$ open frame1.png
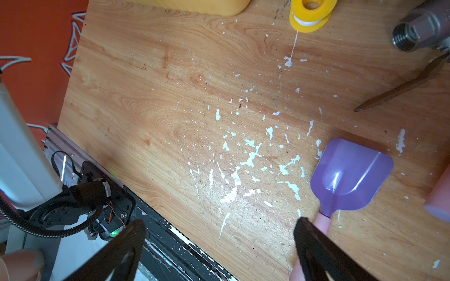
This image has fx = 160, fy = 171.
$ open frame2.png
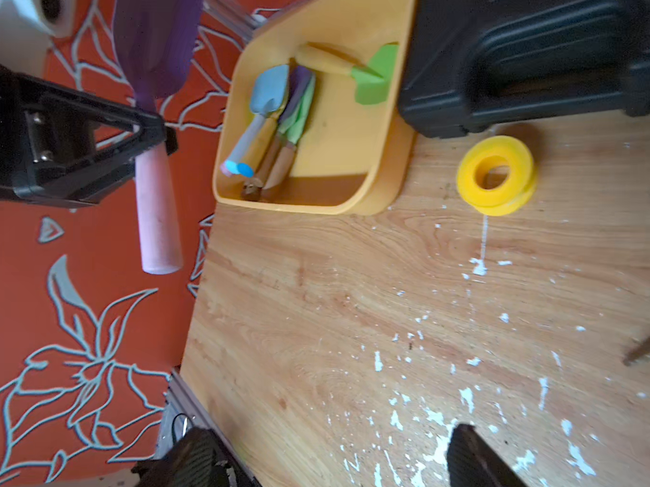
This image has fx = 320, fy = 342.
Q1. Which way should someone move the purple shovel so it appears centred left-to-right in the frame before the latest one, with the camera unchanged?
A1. left

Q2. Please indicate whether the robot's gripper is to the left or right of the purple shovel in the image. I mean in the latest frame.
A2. right

